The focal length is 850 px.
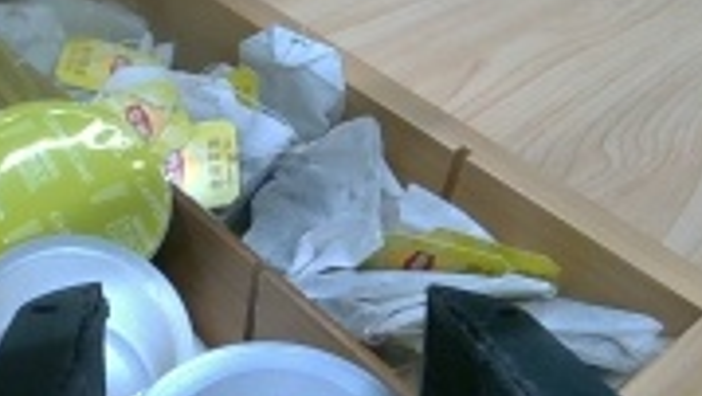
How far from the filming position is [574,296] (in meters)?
0.212

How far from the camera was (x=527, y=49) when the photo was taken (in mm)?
431

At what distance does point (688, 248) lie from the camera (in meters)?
0.335

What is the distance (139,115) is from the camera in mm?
244

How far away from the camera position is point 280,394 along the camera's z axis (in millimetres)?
86

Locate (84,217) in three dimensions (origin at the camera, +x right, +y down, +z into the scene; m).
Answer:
(-0.060, 0.004, 0.185)

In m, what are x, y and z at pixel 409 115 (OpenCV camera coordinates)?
(0.014, -0.021, 0.238)

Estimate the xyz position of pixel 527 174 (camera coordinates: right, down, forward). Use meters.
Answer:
(0.042, -0.005, 0.225)

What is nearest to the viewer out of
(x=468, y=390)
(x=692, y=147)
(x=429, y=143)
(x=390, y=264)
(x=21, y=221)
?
(x=468, y=390)

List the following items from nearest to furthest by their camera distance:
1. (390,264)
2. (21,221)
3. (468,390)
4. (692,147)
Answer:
1. (468,390)
2. (21,221)
3. (390,264)
4. (692,147)

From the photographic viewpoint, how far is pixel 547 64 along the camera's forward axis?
1.387 ft

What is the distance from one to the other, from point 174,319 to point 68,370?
0.339 feet

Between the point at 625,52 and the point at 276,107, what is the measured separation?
0.797ft

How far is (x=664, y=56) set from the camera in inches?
17.52

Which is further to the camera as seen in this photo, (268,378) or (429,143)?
(429,143)

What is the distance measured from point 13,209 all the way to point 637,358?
13.7cm

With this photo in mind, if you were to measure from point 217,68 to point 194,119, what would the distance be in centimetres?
2.6

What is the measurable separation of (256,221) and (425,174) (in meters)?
0.049

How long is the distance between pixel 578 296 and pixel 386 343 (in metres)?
0.056

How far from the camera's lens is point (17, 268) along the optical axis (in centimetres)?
16.5

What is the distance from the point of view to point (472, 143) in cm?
23.1

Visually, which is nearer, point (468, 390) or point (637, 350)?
point (468, 390)

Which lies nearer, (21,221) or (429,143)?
(21,221)
